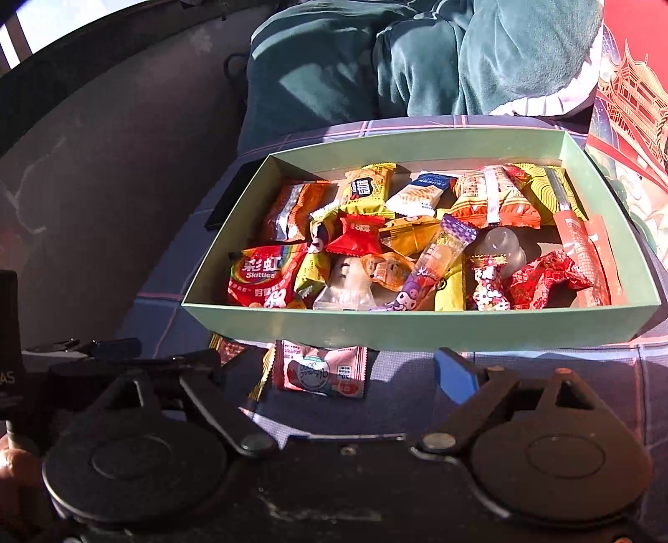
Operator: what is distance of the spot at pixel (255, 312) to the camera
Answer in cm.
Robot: 21.8 cm
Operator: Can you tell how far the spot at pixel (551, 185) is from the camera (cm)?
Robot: 26.1 cm
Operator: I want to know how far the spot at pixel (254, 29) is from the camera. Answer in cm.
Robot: 121.1 cm
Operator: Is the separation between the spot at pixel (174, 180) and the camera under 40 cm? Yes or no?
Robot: no
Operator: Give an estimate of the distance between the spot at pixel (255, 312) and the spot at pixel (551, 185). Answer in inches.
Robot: 12.0 in
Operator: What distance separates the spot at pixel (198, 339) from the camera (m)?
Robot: 0.289 m
